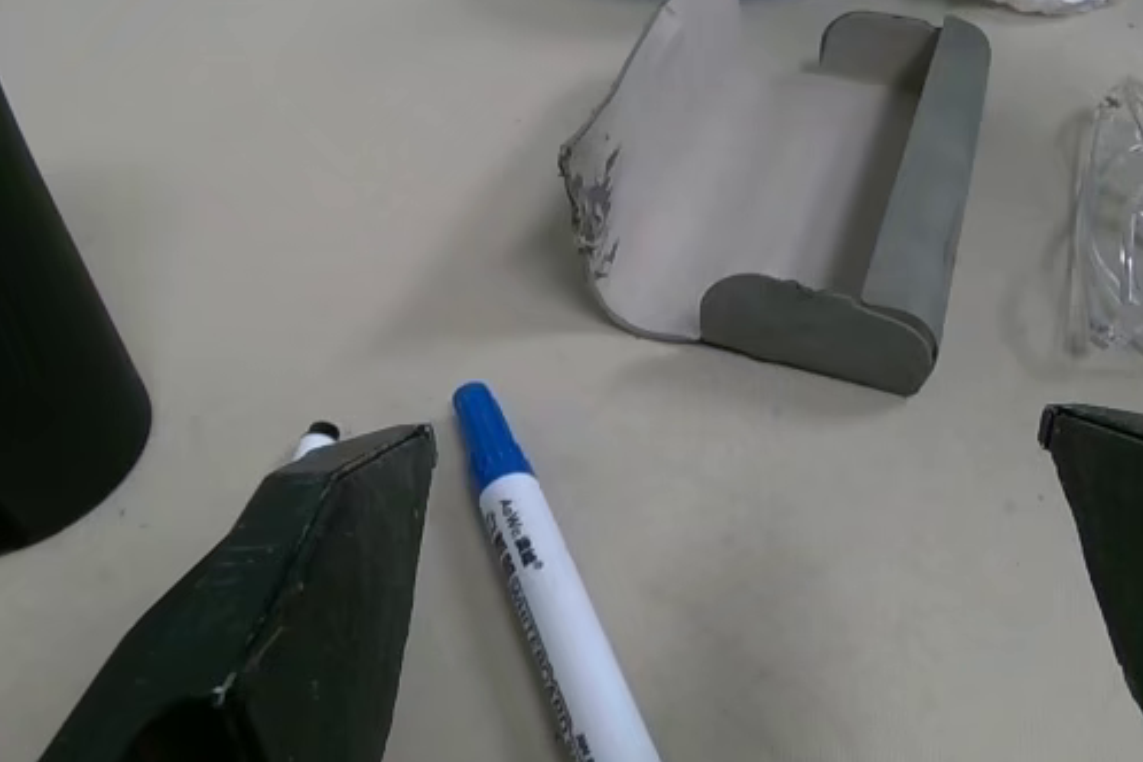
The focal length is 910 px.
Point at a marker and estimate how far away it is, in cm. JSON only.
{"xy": [600, 726], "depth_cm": 12.5}
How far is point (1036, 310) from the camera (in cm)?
20.6
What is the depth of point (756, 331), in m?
0.19
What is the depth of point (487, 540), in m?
0.16
